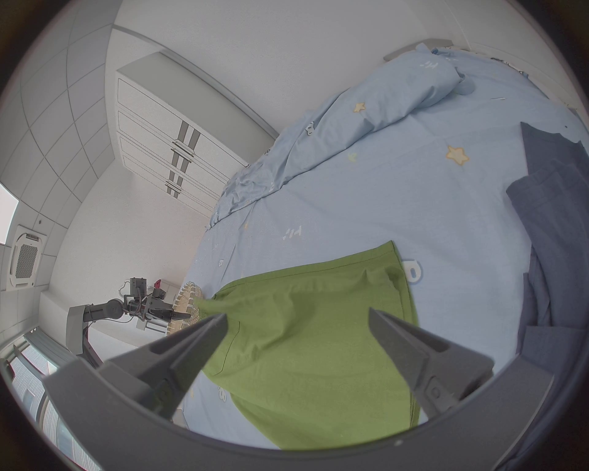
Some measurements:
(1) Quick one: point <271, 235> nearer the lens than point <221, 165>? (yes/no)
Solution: yes
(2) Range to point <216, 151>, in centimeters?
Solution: about 115.2 cm
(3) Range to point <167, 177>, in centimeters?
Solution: about 159.6 cm
